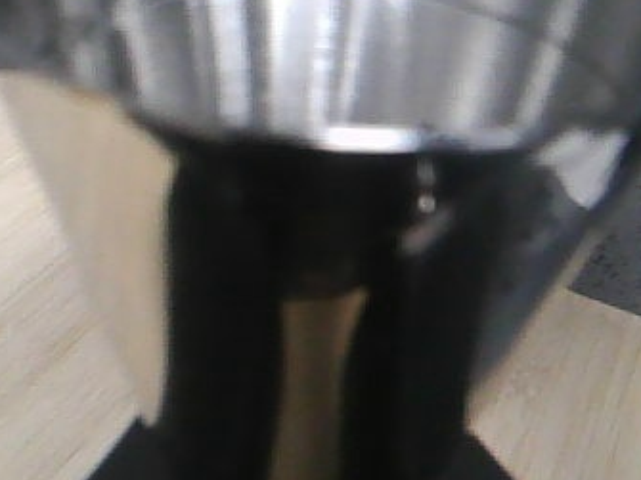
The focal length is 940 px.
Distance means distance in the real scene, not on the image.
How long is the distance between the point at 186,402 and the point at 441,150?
2.6cm

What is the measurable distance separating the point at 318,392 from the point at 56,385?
0.548ft

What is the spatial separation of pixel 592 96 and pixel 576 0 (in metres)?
0.012

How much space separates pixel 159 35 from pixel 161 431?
0.053 m

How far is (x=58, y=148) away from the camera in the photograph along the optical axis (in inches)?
2.56

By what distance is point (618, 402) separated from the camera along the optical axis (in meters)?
0.237

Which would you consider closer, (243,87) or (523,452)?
(243,87)

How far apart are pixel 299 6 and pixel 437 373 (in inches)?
2.59

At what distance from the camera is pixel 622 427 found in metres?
0.231

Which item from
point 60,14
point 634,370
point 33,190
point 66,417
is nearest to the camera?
point 60,14

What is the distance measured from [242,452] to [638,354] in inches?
7.92

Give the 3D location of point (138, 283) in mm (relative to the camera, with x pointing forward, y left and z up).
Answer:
(65, 13, -3)

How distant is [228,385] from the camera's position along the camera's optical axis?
2.60 inches

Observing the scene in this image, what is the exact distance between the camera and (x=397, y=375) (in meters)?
0.065

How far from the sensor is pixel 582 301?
26.5cm

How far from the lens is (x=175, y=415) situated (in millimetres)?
72

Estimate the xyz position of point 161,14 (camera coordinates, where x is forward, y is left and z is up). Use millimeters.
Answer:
(111, 19, 27)

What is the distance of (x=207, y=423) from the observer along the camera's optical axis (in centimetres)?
7.0

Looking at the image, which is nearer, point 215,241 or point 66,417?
point 215,241

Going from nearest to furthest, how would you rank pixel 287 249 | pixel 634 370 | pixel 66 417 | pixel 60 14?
pixel 287 249
pixel 60 14
pixel 66 417
pixel 634 370

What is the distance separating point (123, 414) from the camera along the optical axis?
21.5 cm

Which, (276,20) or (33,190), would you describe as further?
(33,190)

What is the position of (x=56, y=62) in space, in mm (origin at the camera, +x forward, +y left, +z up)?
(90, 26, 17)
